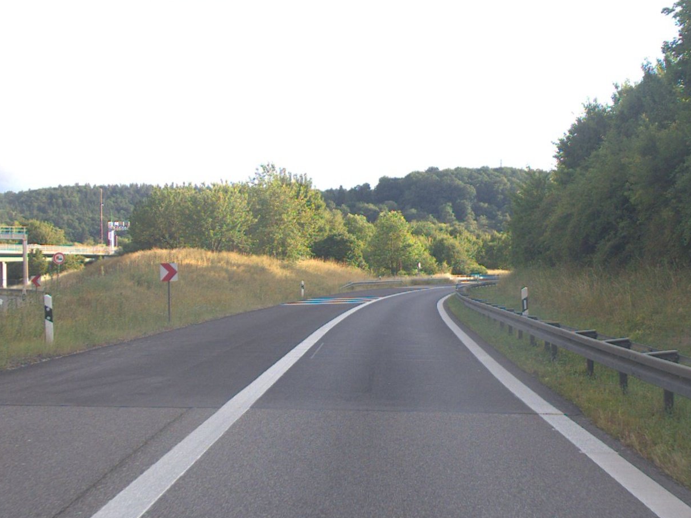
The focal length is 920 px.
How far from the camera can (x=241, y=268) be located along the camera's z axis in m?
57.1

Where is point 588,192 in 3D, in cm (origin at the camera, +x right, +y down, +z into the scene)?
(929, -242, 3454)

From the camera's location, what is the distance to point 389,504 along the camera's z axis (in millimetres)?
6217

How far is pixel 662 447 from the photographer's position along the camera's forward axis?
7722 mm

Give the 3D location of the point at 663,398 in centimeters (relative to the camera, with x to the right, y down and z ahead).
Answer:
(378, 158, 1068)

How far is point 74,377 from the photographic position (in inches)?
536

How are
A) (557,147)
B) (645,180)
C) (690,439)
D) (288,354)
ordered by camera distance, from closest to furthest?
(690,439) < (288,354) < (645,180) < (557,147)

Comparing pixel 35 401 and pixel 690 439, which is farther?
pixel 35 401

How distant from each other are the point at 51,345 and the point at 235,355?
3.38 m

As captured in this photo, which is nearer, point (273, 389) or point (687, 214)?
point (273, 389)

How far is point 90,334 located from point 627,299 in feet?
46.2

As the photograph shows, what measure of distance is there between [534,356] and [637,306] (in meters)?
7.36

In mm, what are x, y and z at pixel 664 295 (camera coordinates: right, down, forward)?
(7774, 848, 21942)

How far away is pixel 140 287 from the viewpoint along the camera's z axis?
37643 mm

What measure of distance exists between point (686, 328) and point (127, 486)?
14647 mm

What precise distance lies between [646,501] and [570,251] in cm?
3357

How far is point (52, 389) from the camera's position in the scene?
40.4 feet

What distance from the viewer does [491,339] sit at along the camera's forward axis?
2198 centimetres

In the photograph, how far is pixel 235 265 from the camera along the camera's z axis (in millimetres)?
59678

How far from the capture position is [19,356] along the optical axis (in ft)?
51.6

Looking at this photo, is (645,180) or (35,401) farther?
(645,180)

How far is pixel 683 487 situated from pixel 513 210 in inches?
2120

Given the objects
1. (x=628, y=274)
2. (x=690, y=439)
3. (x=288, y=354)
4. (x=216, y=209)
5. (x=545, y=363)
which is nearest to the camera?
(x=690, y=439)
